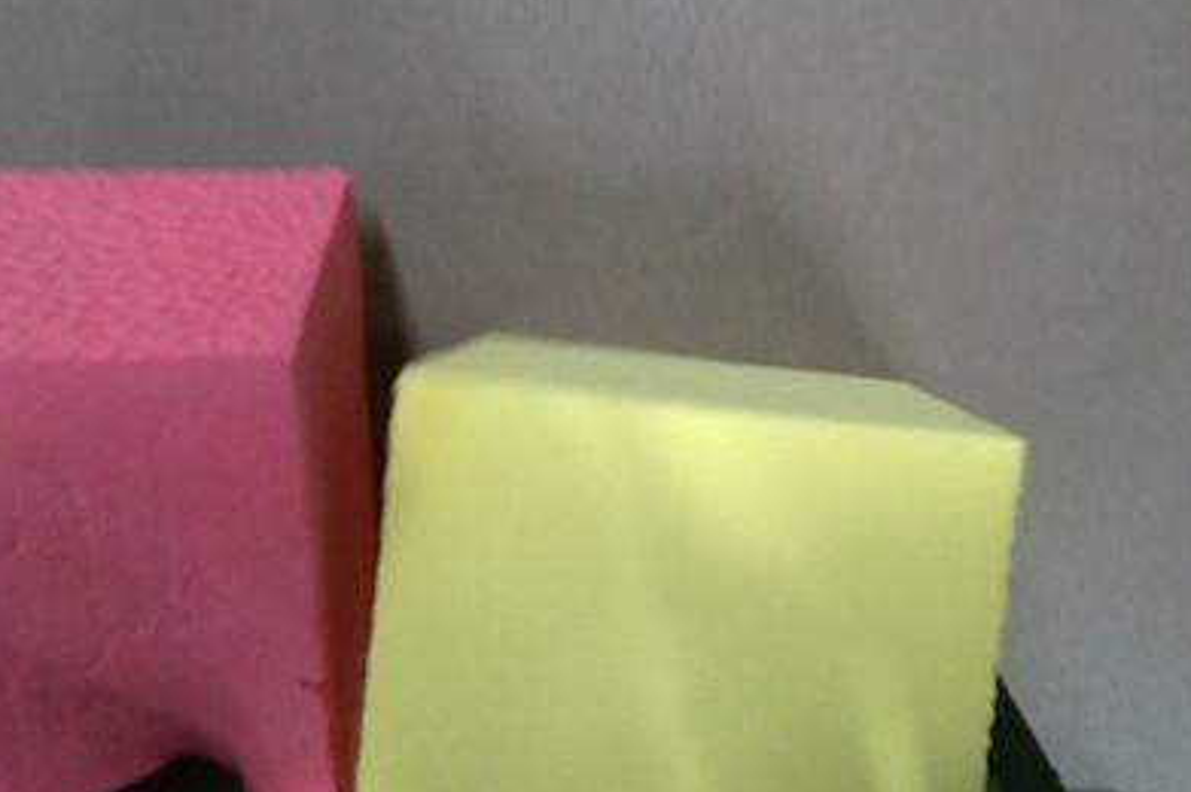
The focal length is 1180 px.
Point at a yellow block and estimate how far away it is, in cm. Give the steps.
Position in the image: (683, 671)
Edge pixels: (373, 649), (991, 712)
Size in pixels = sqrt((991 - 373)**2 + (712 - 649)**2) = 621 px
Physical size ~ 6.2 cm
Distance from the camera = focal length * physical size / size in pixels = 1180 * 6.2 / 621 = 11.8 cm
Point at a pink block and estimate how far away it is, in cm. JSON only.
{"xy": [25, 498], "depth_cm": 11.2}
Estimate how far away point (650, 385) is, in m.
0.133
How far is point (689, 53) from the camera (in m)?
0.174
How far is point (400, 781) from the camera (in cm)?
11.6
